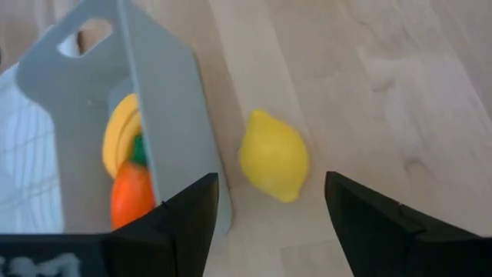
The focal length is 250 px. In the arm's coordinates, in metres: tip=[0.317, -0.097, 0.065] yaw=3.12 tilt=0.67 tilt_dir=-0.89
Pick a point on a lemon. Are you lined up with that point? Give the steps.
Lemon: pixel (274, 156)
Spot straight below the gripper: (298, 180)
Gap right in the picture: about -0.011 m
Gap up in the picture: about 0.014 m
Picture right, in the arm's axes = (cos(yaw), sin(yaw)) = (cos(3.12), sin(3.12)) = (-1.000, 0.022)
Picture up, in the arm's axes = (-sin(yaw), cos(yaw)) = (-0.022, -1.000)
Move = gap right * picture right + gap up * picture up = -0.011 * (-1.000, 0.022) + 0.014 * (-0.022, -1.000) = (0.011, -0.014) m
Target = tip + move = (0.317, -0.097) + (0.011, -0.014) = (0.328, -0.111) m
Length of the move = sqrt(0.011^2 + (-0.014)^2) = 0.018 m
Lined up (within 0.02 m)? 0.018 < 0.02, so yes
